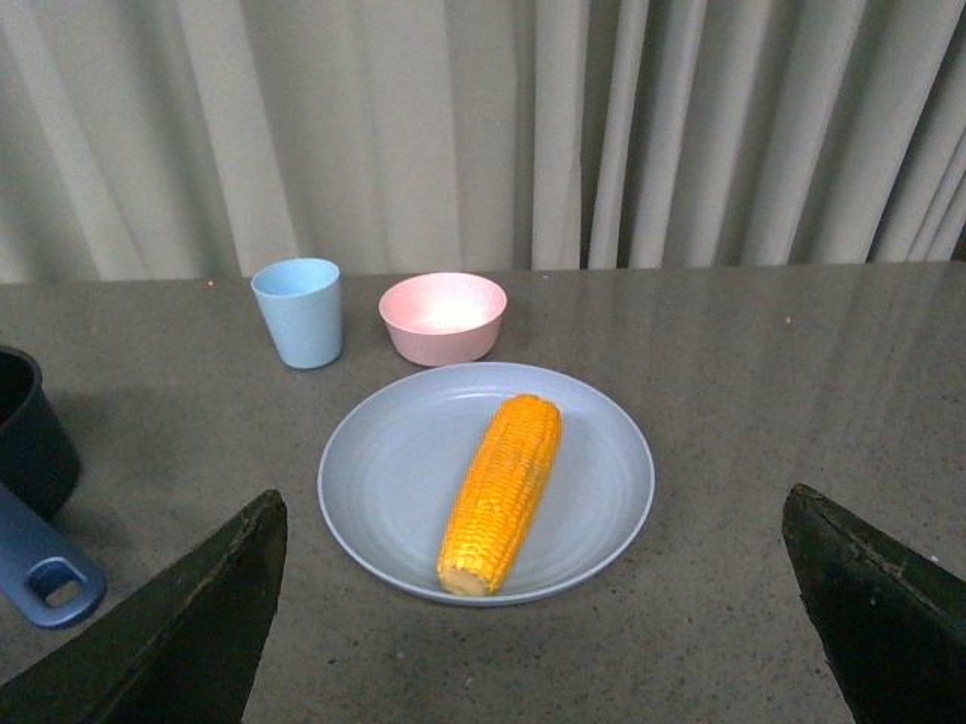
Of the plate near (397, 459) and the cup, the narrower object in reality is the cup.
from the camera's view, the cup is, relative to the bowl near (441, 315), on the left.
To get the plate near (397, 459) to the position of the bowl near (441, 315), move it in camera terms 20mm to the right, 118mm up and 164mm forward.
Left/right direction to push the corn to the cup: left.
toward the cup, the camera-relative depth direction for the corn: farther
